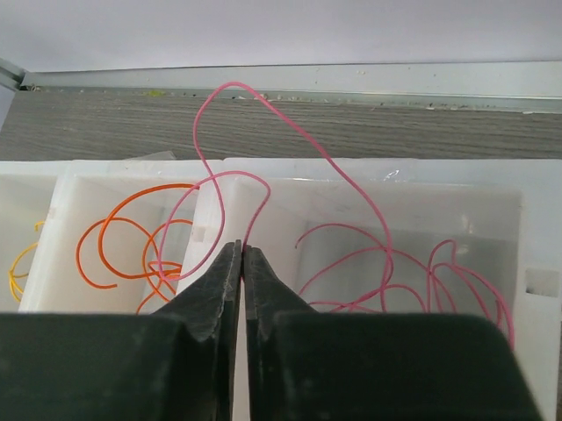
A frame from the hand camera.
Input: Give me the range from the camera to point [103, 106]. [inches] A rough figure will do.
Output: ~14 in
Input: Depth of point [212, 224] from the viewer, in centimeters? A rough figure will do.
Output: ~17 cm
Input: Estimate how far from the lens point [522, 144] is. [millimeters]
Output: ~188 mm
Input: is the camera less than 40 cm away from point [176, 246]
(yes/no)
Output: yes
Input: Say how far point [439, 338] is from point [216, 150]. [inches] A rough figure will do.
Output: ~10 in
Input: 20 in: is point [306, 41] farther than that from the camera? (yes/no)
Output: no
